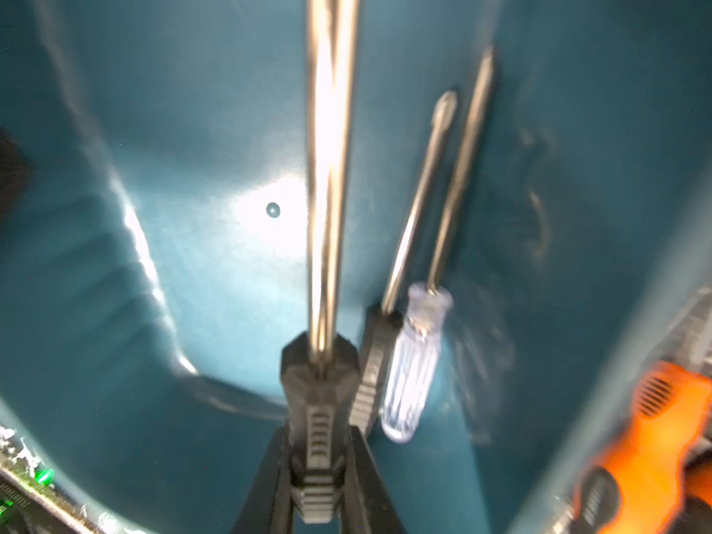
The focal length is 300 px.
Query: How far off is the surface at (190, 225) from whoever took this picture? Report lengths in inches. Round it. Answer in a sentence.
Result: The surface at (190, 225) sits about 4 inches away.
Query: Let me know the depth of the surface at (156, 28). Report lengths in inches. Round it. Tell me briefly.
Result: 3 inches.
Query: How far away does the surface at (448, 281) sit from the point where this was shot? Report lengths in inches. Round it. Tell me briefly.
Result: Roughly 5 inches from the viewpoint.
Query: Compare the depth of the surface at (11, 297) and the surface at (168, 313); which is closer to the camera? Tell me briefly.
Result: Looks like the surface at (11, 297).
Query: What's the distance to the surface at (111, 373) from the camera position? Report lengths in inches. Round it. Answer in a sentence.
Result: I'd say 5 inches.
